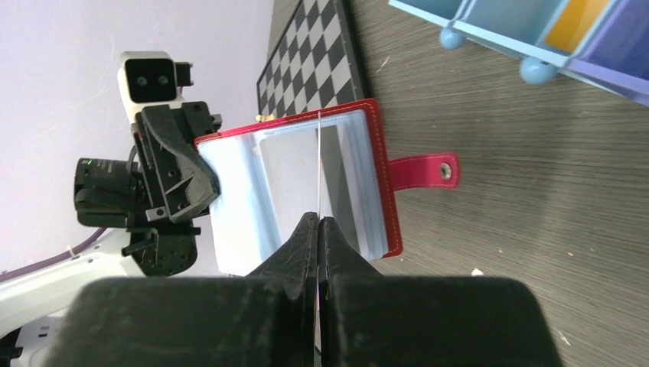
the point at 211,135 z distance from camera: 22.2 cm
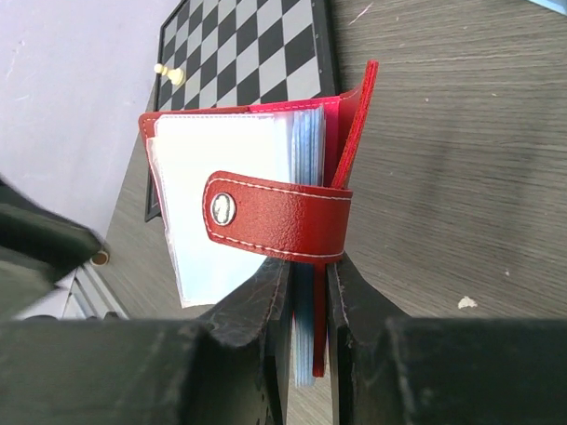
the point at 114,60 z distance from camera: 67.2 cm
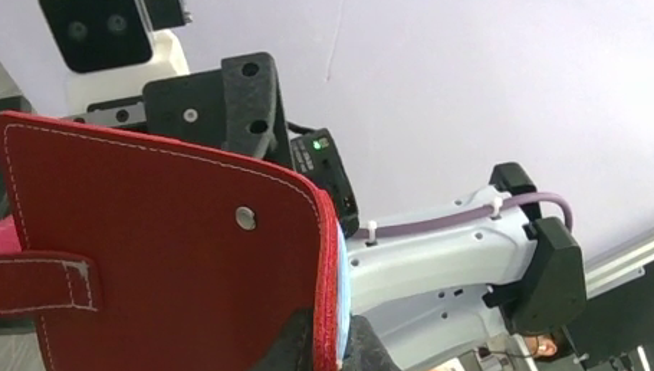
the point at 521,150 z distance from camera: 83.2 cm
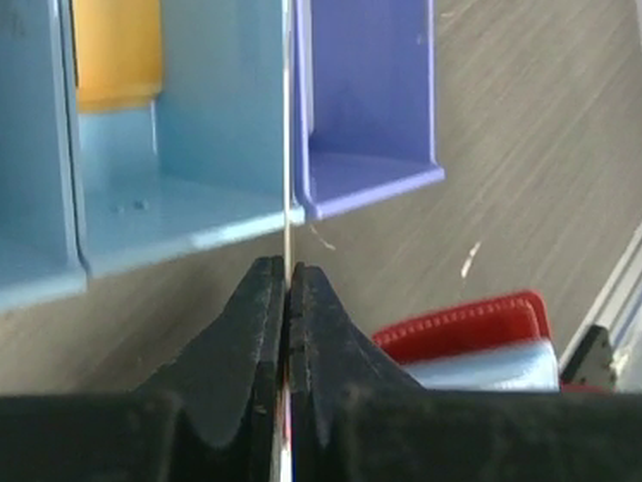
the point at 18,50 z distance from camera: 17.8 cm
